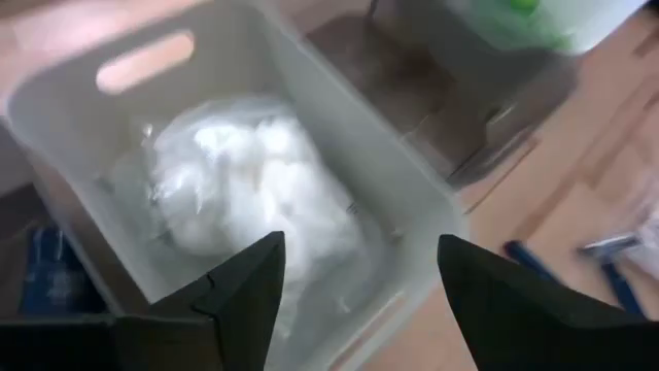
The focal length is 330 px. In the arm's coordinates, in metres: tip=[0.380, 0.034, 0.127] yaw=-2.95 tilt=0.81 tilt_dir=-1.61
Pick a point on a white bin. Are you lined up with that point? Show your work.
White bin: pixel (413, 223)
Going straight down, the gripper lands at: (306, 293)
Offset right in the image ≈ 0.055 m
Offset up in the image ≈ 0.035 m
Image right, in the arm's axes = (cos(yaw), sin(yaw)) = (cos(-2.95), sin(-2.95)) = (-0.982, -0.190)
Image up, in the arm's axes = (-sin(yaw), cos(yaw)) = (0.190, -0.982)
Move = offset right × image right + offset up × image up = 0.055 × (-0.982, -0.190) + 0.035 × (0.190, -0.982) = (-0.047, -0.045) m
Goal = tip + move = (0.380, 0.034) + (-0.047, -0.045) = (0.333, -0.011) m
Length of the move = √((-0.047)² + (-0.045)²) = 0.065 m
Lined up (within 0.02 m)? 0.065 ≥ 0.02, so no
